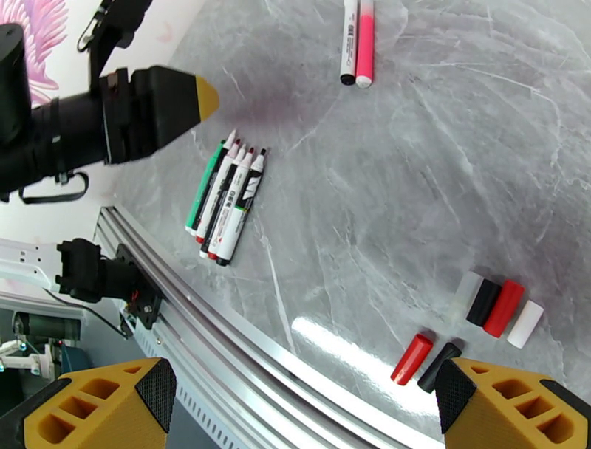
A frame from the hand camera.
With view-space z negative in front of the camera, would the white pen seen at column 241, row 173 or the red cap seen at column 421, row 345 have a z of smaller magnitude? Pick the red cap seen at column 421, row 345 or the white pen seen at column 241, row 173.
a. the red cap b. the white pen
a
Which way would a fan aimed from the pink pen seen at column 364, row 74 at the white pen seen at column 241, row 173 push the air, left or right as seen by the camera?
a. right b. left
b
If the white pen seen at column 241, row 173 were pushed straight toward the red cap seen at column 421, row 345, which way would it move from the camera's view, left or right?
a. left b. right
b
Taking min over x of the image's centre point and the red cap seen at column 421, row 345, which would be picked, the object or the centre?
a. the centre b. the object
a
